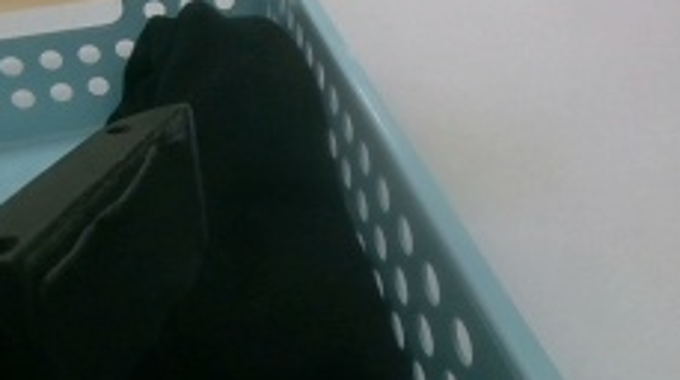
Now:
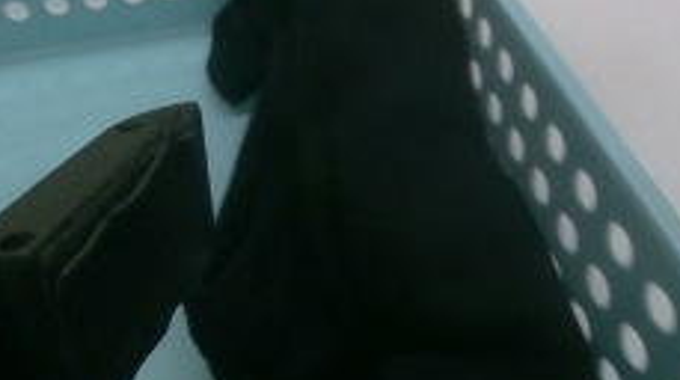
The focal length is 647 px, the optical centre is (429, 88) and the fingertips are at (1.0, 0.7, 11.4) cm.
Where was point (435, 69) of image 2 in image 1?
[287, 140]
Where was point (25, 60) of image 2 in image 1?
out of view
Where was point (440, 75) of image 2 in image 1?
[292, 145]
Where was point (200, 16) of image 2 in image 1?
[94, 118]
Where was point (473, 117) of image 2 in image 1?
[333, 185]
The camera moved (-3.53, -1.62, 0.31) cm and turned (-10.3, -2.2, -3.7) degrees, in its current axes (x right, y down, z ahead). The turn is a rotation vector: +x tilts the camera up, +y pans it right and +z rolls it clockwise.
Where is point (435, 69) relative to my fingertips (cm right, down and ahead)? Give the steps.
In image 1: (287, 140)
Lens distortion: small
With the camera's turn undone = (287, 140) rotated by (10.3, 2.2, 3.7) degrees = (313, 15)
Parallax in x = 313 - 435 = -122 px
Pixels from centre = 313 - 429 = -116 px
Depth = (focal length * move right - pixels from centre * move ahead) / parallax = (647 * (-3.53) - (-116) * 0.31) / (-122) = (-2283.91 - (-35.96)) / (-122) = -2247.95 / (-122) = 18.4 cm
Right of the camera = (x - centre x) * depth / focal length = (435 - 429) * 18.4 / 647 = 0.2 cm
Down from the camera = (y - centre y) * depth / focal length = (69 - 88) * 18.4 / 647 = -0.5 cm
From the fingertips = (right, down, depth) - fingertips = (0.2, -0.5, 18.4) - (1.0, 0.7, 11.4) = (-0.8, -1.2, 7.0) cm
Would the fingertips close on that exact spot? no
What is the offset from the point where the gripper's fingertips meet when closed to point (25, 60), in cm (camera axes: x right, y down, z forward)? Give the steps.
In image 1: out of view, so can't triangulate
Depth: about 26.7 cm
Right of the camera: about -16.9 cm
Down from the camera: about -1.2 cm
From the fingertips = (right, down, depth) - fingertips = (-16.9, -1.2, 26.7) - (1.0, 0.7, 11.4) = (-17.9, -1.9, 15.3) cm
Would the fingertips close on that exact spot? no
